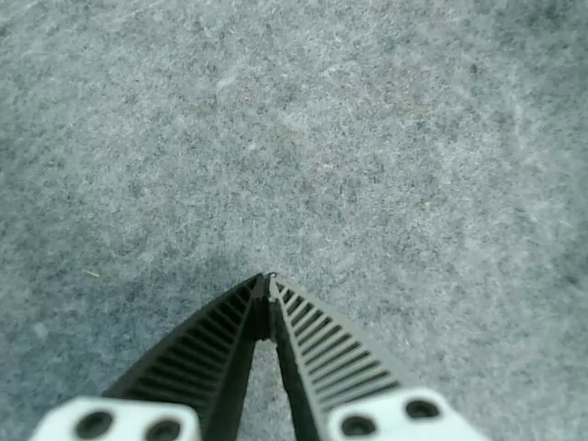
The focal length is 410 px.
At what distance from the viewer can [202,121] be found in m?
0.144

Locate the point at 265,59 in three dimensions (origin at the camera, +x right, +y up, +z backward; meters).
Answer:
(-0.009, 0.057, -0.145)

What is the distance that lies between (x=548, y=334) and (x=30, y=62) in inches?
7.82

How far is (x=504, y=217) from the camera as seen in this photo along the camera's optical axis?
0.136 meters

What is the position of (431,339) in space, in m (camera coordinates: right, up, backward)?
(0.044, -0.038, -0.132)

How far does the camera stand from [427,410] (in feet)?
0.228

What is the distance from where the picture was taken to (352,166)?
14.0 cm

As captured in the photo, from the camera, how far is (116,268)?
0.455 ft

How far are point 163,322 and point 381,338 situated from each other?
0.071 m

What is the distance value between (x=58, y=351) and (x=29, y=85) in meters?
0.093

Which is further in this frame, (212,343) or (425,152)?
(425,152)

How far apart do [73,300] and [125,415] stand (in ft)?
0.281

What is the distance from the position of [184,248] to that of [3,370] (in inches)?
2.82

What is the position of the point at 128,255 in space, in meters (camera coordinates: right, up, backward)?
(-0.055, -0.012, -0.139)

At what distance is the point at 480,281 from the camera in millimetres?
134

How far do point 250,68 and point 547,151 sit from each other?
4.09 inches

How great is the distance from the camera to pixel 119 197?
142mm

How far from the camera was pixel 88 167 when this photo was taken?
143 mm

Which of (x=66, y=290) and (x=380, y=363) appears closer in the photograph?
(x=380, y=363)

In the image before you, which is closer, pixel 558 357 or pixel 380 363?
pixel 380 363

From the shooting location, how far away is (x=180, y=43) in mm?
147
